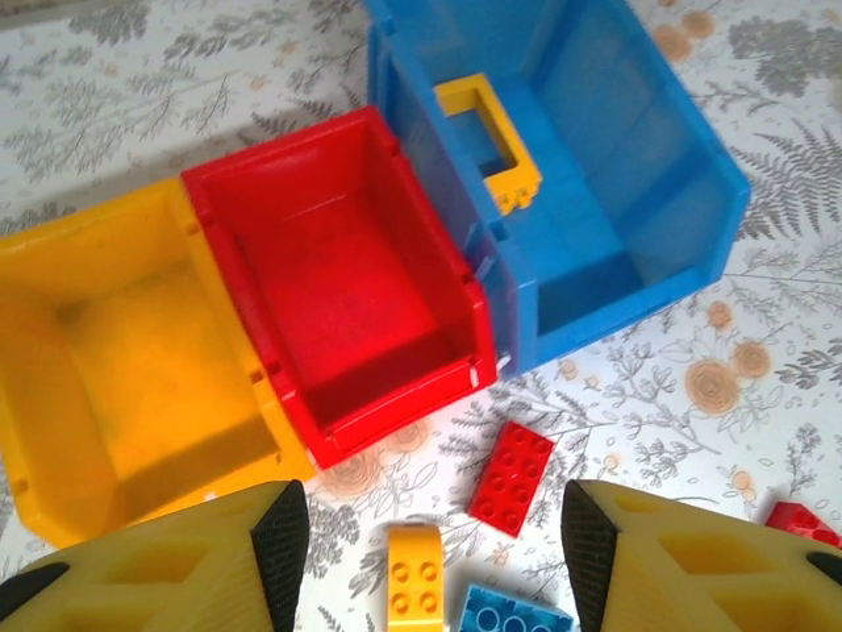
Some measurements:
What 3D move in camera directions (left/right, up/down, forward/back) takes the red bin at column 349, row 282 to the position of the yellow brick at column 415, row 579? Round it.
5 cm right / 17 cm down / 6 cm back
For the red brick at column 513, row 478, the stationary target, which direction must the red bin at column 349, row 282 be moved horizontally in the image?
right
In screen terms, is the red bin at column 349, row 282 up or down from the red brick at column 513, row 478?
up
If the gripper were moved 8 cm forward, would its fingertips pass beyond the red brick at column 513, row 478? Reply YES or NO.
NO
